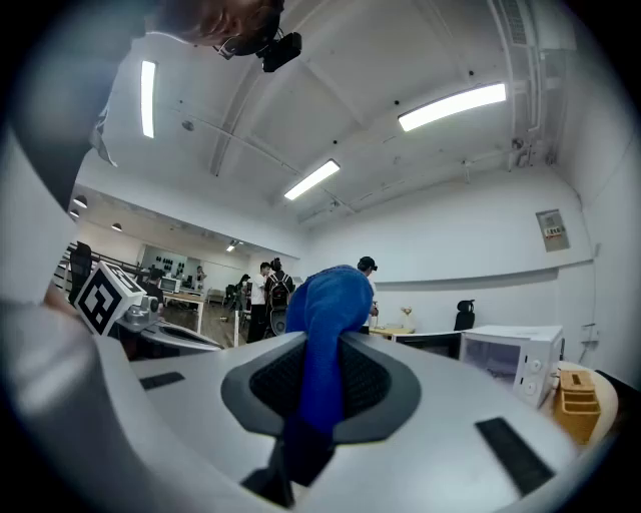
From where this photo was taken, how far away is point x=285, y=243?
1) 669 centimeters
2) 391 centimeters

2)

Which sits closer to the camera, point x=226, y=166 or point x=296, y=124, in this frame?
1) point x=226, y=166
2) point x=296, y=124

2)

Point x=275, y=280 vs point x=436, y=278: how much deeper into the scene is the first?
1) 62 centimeters
2) 34 centimeters

1)

What's the distance between point x=275, y=280 and point x=226, y=166?
1) 256 centimeters
2) 526 centimeters
3) 1078 centimeters

1)

Taking depth into account, what's the distance between point x=285, y=243 and point x=314, y=201?
1) 208 centimeters
2) 84 centimeters
3) 132 centimeters
4) 53 centimeters

3)

How far off is point x=380, y=158 from point x=436, y=278?
1) 105 centimeters
2) 788 centimeters
3) 403 centimeters
4) 206 centimeters

4)

Depth of point x=380, y=158 from the viewer?
1) 211 centimeters
2) 143 centimeters

1)

Give me the range from the camera to point x=314, y=201.
1) 758 centimeters
2) 1638 centimeters
3) 351 centimeters
4) 162 centimeters

3)

